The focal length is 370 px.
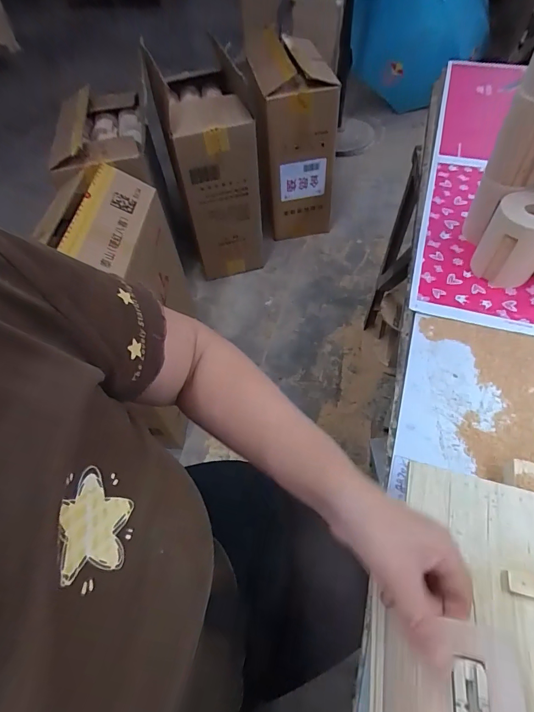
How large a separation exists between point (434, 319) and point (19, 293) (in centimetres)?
46.9

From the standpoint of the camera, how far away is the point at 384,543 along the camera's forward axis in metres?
0.241

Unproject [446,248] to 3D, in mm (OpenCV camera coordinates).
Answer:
(284, -170, 589)

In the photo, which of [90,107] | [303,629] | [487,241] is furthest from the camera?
[90,107]

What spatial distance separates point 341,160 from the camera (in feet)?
6.770

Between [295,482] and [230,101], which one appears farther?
[230,101]

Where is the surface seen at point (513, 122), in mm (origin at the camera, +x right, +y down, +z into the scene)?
(301, -286, 456)

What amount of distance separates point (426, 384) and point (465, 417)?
0.179 ft

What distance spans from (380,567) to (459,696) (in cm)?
7.0

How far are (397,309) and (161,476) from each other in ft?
3.385

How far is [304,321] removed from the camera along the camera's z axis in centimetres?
137.0

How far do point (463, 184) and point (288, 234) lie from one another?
105.3cm

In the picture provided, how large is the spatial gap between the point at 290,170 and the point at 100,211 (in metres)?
0.848

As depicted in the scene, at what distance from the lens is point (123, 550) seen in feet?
0.604

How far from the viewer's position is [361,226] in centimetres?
162.5

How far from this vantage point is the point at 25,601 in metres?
0.145

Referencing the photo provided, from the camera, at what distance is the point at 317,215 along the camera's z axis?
161.7cm

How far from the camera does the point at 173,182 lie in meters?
1.534

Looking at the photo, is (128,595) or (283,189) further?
(283,189)

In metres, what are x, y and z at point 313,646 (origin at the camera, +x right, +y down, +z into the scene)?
(0.055, 0.340, 0.437)

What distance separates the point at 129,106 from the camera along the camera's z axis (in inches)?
50.80

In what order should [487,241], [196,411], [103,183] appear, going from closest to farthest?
[196,411], [487,241], [103,183]

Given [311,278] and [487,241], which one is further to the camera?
[311,278]
